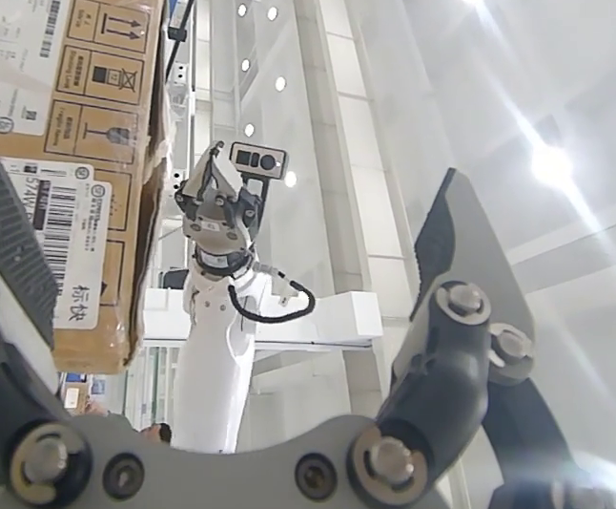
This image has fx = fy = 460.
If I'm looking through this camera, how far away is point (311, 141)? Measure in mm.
6804 mm or so.
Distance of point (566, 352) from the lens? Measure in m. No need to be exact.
Close to 5.15 m.
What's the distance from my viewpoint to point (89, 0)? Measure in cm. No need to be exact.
Estimated at 24 cm.
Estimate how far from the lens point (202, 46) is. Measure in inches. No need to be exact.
About 287 in from the camera.
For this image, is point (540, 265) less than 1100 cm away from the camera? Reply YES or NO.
YES
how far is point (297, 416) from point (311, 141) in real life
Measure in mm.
That's roughly 3848 mm.
